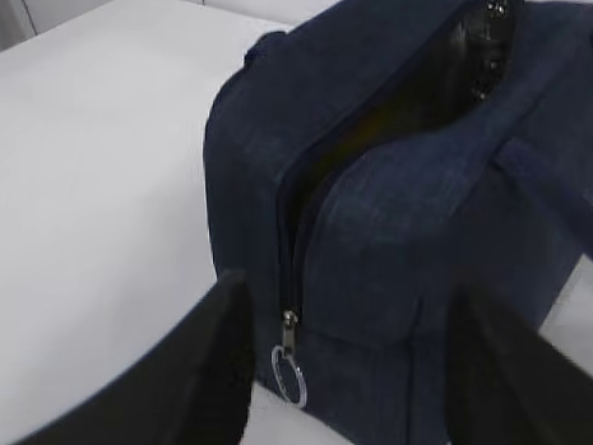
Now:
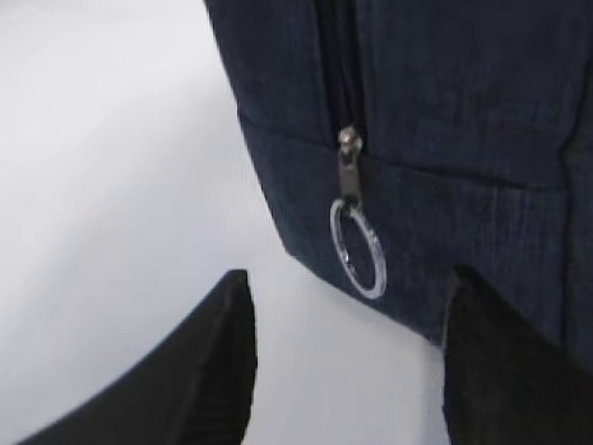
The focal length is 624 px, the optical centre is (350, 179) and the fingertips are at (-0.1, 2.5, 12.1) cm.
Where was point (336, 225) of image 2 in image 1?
[275, 360]
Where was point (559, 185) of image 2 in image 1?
[405, 354]
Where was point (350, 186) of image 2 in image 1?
[288, 342]
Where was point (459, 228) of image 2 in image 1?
[351, 373]
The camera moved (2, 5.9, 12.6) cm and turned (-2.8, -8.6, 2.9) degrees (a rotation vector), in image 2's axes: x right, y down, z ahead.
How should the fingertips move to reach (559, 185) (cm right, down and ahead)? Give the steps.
In image 1: (405, 354)
Lens distortion: small
Corrected for the turn = (405, 354) rotated by (2.8, 8.6, -2.9) degrees = (508, 320)
Shift in y = 320 - 185 = 135 px
Pixels from centre = 320 - 179 = 141 px
Depth = (focal length · move down - pixels from centre · move ahead) / shift = (624 · 5.9 - 141 · 12.6) / 135 = (3681.6 - 1776.6) / 135 = 1905 / 135 = 14.1 cm
Right of the camera = (x - centre x) · depth / focal length = (559 - 350) · 14.1 / 624 = 4.7 cm
Down from the camera = (y - centre y) · depth / focal length = (185 - 179) · 14.1 / 624 = 0.1 cm
From the fingertips = (right, down, depth) - fingertips = (4.7, 0.1, 14.1) - (-0.1, 2.5, 12.1) = (4.8, -2.4, 2.0) cm
Between the fingers? no
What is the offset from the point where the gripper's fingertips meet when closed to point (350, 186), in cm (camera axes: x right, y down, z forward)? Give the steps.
In image 1: (288, 342)
Lens distortion: small
Corrected for the turn = (288, 342) rotated by (2.8, 8.6, -2.9) degrees = (389, 310)
Shift in y = 310 - 186 = 124 px
Pixels from centre = 310 - 179 = 131 px
Depth = (focal length · move down - pixels from centre · move ahead) / shift = (624 · 5.9 - 131 · 12.6) / 124 = (3681.6 - 1650.6) / 124 = 2031 / 124 = 16.4 cm
Right of the camera = (x - centre x) · depth / focal length = (350 - 350) · 16.4 / 624 = 0.0 cm
Down from the camera = (y - centre y) · depth / focal length = (186 - 179) · 16.4 / 624 = 0.2 cm
From the fingertips = (right, down, depth) - fingertips = (0.0, 0.2, 16.4) - (-0.1, 2.5, 12.1) = (0.1, -2.3, 4.3) cm
Between the fingers? no
